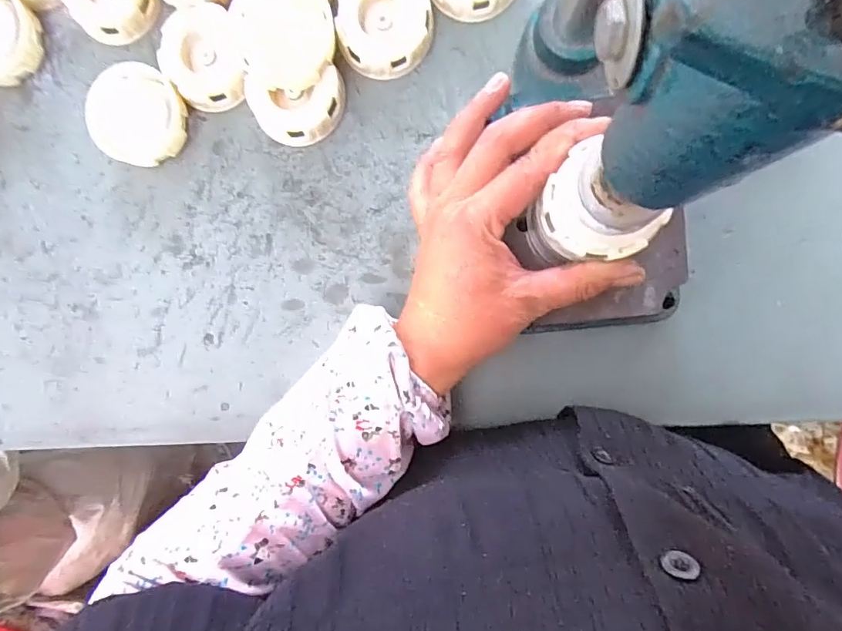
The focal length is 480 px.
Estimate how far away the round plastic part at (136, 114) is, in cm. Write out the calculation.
Opposite edges: (136, 61), (136, 166)
Real size ≈ 7.3 cm
Size in the image = 166 − 61 = 105 px
Distance from the camera = focal length × real size ÷ size in the image = 480 × 7.3 ÷ 105 = 33.4 cm
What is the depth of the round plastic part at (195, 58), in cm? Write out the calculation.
Opposite edges: (204, 3), (205, 112)
Real size ≈ 7.5 cm
Size in the image = √((205 − 204)² + (112 − 3)²) = 109 px
Distance from the camera = focal length × real size ÷ size in the image = 480 × 7.5 ÷ 109 = 33.0 cm
